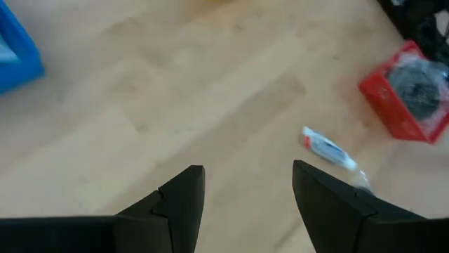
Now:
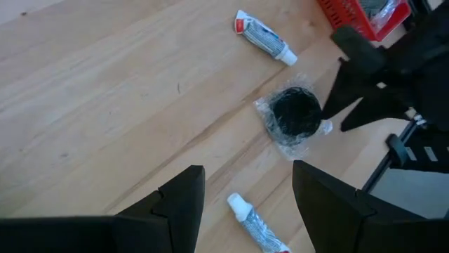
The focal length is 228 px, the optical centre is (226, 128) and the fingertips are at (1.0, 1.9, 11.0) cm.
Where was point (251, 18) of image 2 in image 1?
[315, 135]
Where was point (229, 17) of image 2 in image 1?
[296, 132]
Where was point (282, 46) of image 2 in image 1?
[343, 158]
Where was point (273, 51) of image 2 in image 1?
[337, 162]
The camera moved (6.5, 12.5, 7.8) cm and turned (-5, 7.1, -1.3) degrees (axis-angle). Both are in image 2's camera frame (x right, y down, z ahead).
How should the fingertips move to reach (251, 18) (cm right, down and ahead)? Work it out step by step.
In image 1: (315, 135)
Lens distortion: small
Corrected for the turn = (315, 135) rotated by (5, -7.1, 1.3) degrees = (284, 117)
Disparity in y = 117 - 18 = 99 px
Pixels from centre = 117 - 128 = -11 px
Depth = (focal length * move down - pixels from centre * move ahead) / disparity = (228 * 12.5 - (-11) * 7.8) / 99 = (2850 - (-85.8)) / 99 = 2935.8 / 99 = 29.7 cm
Right of the camera = (x - centre x) * depth / focal length = (251 - 226) * 29.7 / 228 = 3.3 cm
Down from the camera = (y - centre y) * depth / focal length = (18 - 128) * 29.7 / 228 = -14.3 cm
From the fingertips = (right, down, depth) - fingertips = (3.3, -14.3, 29.7) - (1.0, 1.9, 11.0) = (2.3, -16.2, 18.7) cm
Between the fingers? no
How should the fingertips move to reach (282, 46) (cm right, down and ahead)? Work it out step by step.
In image 1: (343, 158)
Lens distortion: small
Corrected for the turn = (343, 158) rotated by (5, -7.1, 1.3) degrees = (308, 139)
Disparity in y = 139 - 46 = 93 px
Pixels from centre = 139 - 128 = 11 px
Depth = (focal length * move down - pixels from centre * move ahead) / disparity = (228 * 12.5 - 11 * 7.8) / 93 = (2850 - 85.8) / 93 = 2764.2 / 93 = 29.7 cm
Right of the camera = (x - centre x) * depth / focal length = (282 - 226) * 29.7 / 228 = 7.3 cm
Down from the camera = (y - centre y) * depth / focal length = (46 - 128) * 29.7 / 228 = -10.7 cm
From the fingertips = (right, down, depth) - fingertips = (7.3, -10.7, 29.7) - (1.0, 1.9, 11.0) = (6.3, -12.6, 18.7) cm
Between the fingers? no
